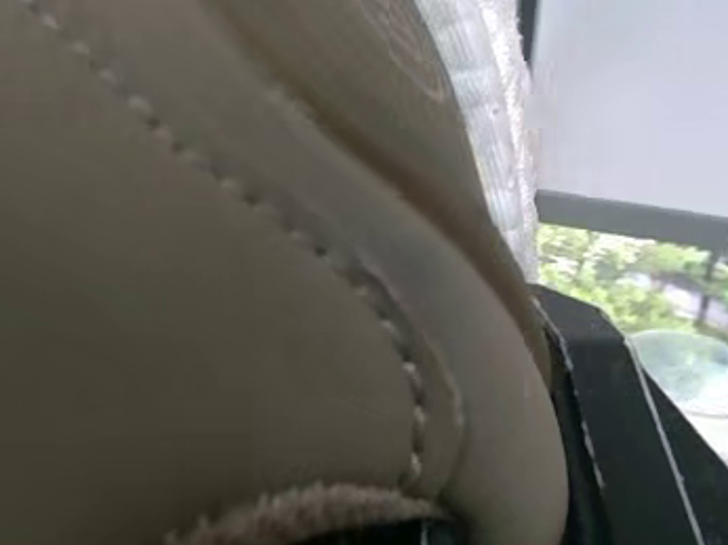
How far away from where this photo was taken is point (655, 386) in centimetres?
7.2

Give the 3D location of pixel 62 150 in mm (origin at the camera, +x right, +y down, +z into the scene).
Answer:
(-21, -9, 57)

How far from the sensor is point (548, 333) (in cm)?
7.7

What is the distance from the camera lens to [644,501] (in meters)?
0.061

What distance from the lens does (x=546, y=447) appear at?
63 mm

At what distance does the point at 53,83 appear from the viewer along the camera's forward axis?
57 mm

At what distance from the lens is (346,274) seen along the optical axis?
0.059m

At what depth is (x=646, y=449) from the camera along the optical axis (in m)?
0.065

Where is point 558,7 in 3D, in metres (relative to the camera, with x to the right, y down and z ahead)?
(0.168, -0.229, 0.693)

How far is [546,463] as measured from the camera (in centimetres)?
6.3

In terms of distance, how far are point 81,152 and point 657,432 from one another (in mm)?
50

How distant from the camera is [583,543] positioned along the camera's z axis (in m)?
0.061

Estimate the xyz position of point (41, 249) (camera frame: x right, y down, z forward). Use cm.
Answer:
(-2.2, -0.2, 5.8)
